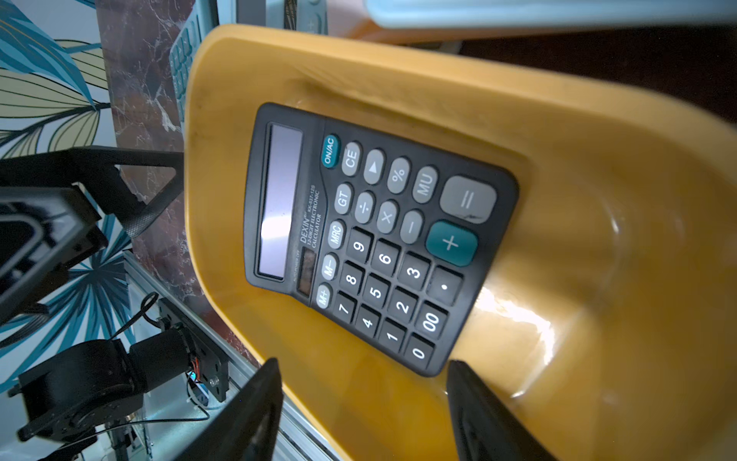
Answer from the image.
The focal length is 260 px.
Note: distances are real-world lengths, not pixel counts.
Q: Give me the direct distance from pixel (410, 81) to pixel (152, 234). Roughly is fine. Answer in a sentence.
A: The distance of pixel (410, 81) from pixel (152, 234) is about 51 centimeters.
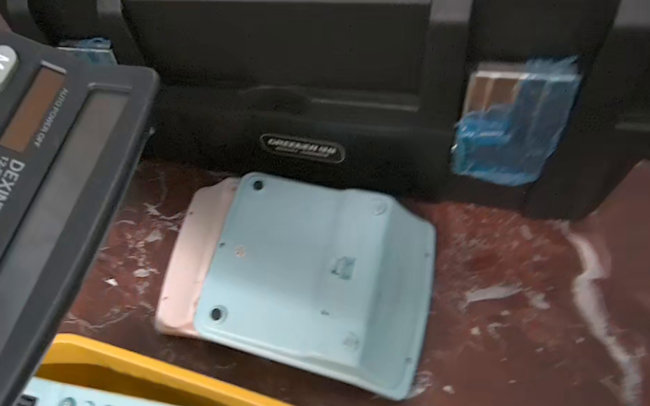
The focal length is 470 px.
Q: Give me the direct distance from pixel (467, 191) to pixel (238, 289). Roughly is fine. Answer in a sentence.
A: The distance of pixel (467, 191) from pixel (238, 289) is about 16 centimeters.
